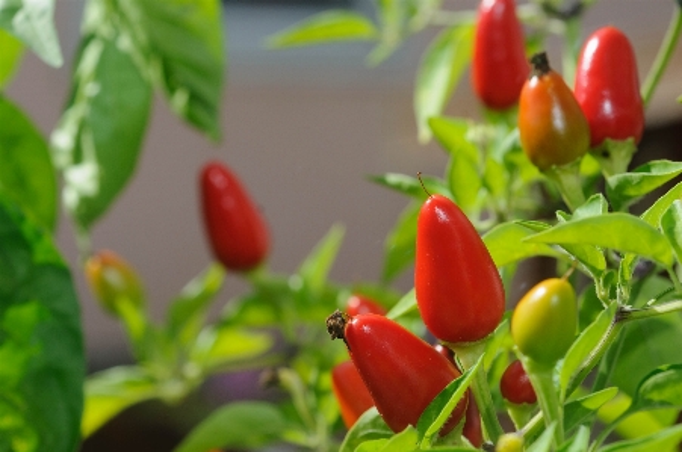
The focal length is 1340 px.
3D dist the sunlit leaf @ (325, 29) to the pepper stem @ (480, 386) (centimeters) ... 17.1
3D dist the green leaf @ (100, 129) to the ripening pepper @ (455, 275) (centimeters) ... 11.2
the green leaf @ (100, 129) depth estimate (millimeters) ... 285
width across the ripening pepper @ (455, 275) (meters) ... 0.012
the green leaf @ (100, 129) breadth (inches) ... 0.7
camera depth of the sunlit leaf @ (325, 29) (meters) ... 0.354
